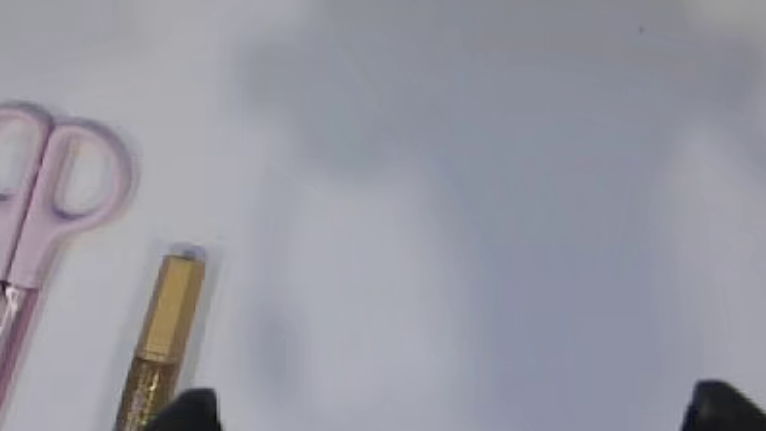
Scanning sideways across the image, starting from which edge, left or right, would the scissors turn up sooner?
Left
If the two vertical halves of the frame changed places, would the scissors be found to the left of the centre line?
No
